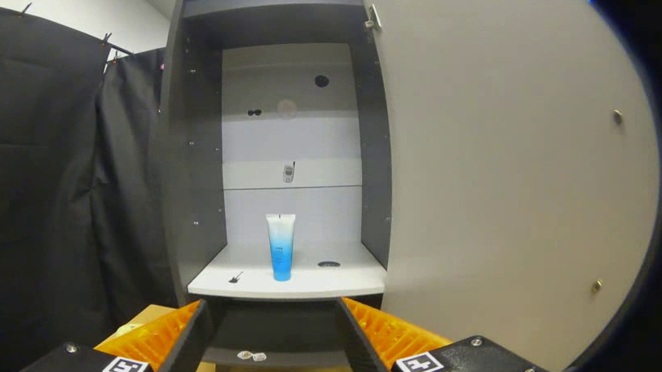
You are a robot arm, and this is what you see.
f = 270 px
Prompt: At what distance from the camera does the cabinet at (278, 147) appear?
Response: 0.339 m

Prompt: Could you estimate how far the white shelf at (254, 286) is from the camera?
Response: 0.209 m

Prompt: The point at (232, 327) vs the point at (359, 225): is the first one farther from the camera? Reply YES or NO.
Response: NO

